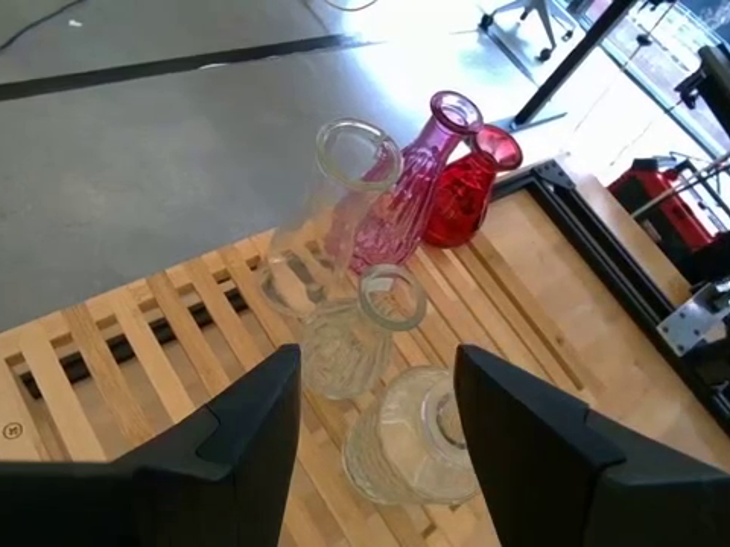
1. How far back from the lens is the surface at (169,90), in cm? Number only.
178.0
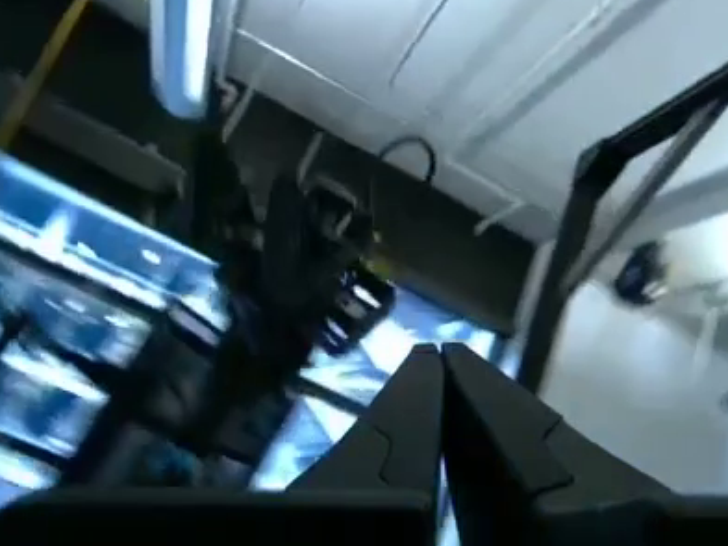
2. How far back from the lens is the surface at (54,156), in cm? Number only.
322.6
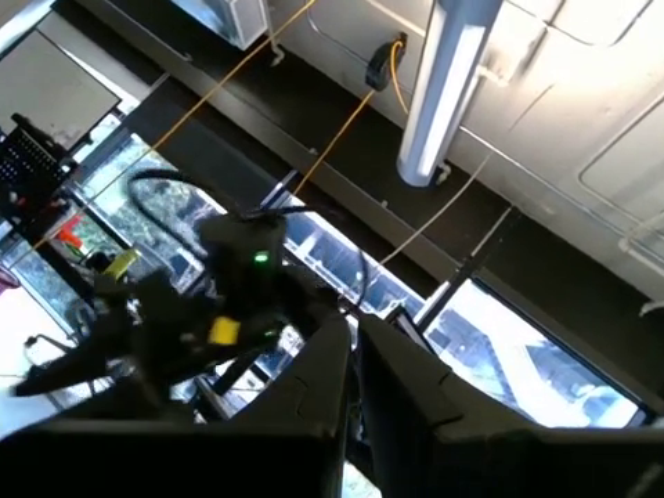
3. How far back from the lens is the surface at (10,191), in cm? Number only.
226.1
